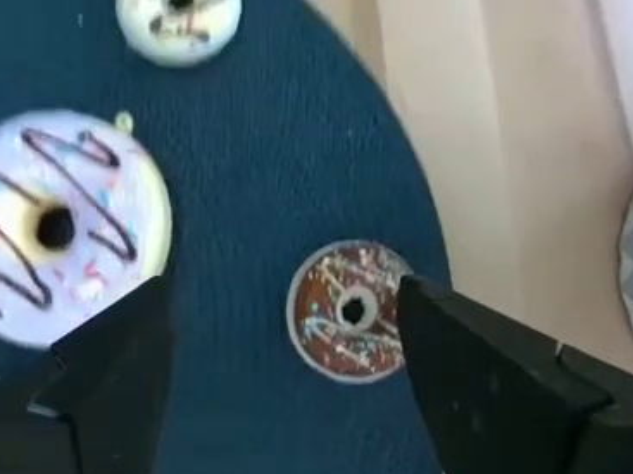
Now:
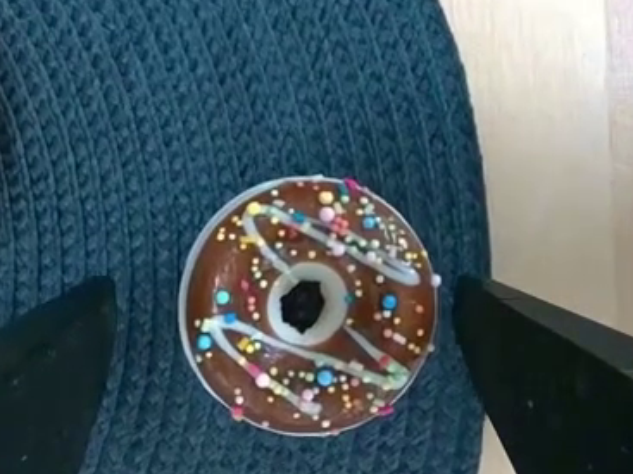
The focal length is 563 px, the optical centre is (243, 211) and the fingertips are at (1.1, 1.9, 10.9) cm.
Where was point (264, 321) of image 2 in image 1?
[335, 318]
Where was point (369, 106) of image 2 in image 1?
[376, 198]
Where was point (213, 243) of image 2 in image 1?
[306, 279]
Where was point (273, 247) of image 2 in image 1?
[338, 279]
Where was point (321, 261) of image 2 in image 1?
[363, 285]
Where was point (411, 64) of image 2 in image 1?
[398, 175]
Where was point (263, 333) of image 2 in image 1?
[336, 324]
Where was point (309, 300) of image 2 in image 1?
[355, 308]
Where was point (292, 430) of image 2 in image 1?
[356, 374]
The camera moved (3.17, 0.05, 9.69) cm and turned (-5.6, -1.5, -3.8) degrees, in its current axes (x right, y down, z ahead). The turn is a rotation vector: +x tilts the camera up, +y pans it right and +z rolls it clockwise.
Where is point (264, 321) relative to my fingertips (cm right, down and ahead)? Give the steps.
Match in image 1: (335, 318)
Lens distortion: small
Without the rotation = (335, 318) rotated by (5.6, 1.5, 3.8) degrees = (343, 268)
Disparity in x = 343 − 264 = 79 px
Pixels from centre = 343 − 243 = 100 px
Depth = (focal length × move right − pixels from centre × move ahead) / disparity = (563 × 3.17 − 100 × 9.69) / 79 = (1784.71 − 969) / 79 = 815.71 / 79 = 10.3 cm
Right of the camera = (x − centre x) × depth / focal length = (264 − 243) × 10.3 / 563 = 0.4 cm
Down from the camera = (y − centre y) × depth / focal length = (321 − 211) × 10.3 / 563 = 2.0 cm
From the fingertips = (right, down, depth) − fingertips = (0.4, 2.0, 10.3) − (1.1, 1.9, 10.9) = (-0.7, 0.1, -0.6) cm
Would the fingertips close on that exact spot? yes
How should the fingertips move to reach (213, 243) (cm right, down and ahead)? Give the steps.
Match in image 1: (306, 279)
Lens distortion: small
Without the rotation = (306, 279) rotated by (5.6, 1.5, 3.8) degrees = (318, 228)
Disparity in x = 318 − 213 = 105 px
Pixels from centre = 318 − 243 = 75 px
Depth = (focal length × move right − pixels from centre × move ahead) / disparity = (563 × 3.17 − 75 × 9.69) / 105 = (1784.71 − 726.75) / 105 = 1057.96 / 105 = 10.1 cm
Right of the camera = (x − centre x) × depth / focal length = (213 − 243) × 10.1 / 563 = -0.5 cm
Down from the camera = (y − centre y) × depth / focal length = (243 − 211) × 10.1 / 563 = 0.6 cm
From the fingertips = (right, down, depth) − fingertips = (-0.5, 0.6, 10.1) − (1.1, 1.9, 10.9) = (-1.6, -1.3, -0.8) cm
Would the fingertips close on that exact spot? maybe
